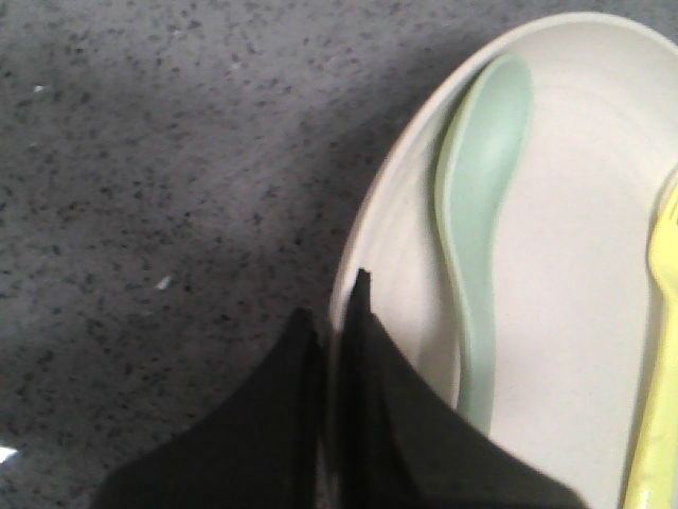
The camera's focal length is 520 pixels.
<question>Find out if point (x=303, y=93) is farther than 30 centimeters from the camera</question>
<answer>No</answer>
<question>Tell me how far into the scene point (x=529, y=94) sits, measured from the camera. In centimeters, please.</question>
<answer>17.6</answer>
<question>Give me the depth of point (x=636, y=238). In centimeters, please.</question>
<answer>21.7</answer>
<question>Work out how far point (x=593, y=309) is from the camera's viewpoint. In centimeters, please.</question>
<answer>20.4</answer>
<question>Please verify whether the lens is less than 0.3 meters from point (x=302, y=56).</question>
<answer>Yes</answer>
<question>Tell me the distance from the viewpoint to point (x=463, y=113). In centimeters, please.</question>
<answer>15.8</answer>
